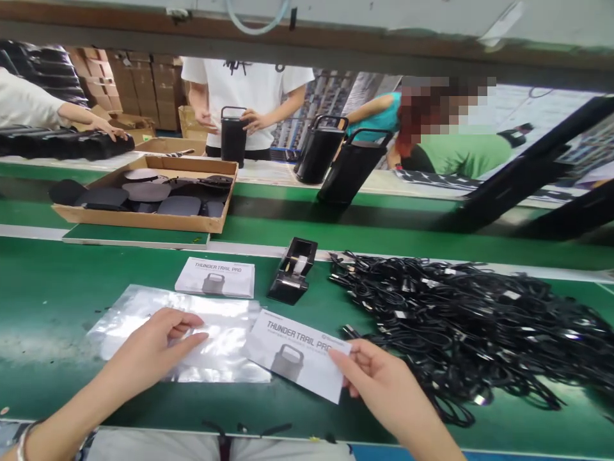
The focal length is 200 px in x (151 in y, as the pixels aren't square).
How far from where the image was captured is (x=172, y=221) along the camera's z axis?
13.49 inches

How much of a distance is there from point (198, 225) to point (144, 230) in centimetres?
12.2

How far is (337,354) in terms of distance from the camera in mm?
270

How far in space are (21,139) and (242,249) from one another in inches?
38.12

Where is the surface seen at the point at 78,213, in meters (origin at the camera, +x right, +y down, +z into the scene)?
(-0.443, -0.045, 0.283)

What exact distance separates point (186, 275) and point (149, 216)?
17.6 cm

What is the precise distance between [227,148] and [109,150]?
1.608ft

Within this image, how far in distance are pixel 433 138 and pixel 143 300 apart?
1.93 meters

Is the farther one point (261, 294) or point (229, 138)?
point (229, 138)

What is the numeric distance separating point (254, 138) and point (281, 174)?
0.864 ft

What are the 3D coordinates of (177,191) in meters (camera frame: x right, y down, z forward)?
(-0.302, -0.124, 0.414)

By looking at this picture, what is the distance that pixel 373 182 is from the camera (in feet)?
3.30

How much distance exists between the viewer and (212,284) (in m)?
0.30

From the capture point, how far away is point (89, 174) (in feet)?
1.75

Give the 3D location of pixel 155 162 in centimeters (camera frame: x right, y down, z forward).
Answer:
(-53.3, -33.2, 59.8)

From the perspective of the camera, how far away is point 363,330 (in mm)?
349

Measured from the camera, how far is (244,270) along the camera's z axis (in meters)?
0.36

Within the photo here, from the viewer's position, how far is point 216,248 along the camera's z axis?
1.298ft

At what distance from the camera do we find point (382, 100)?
3.650ft
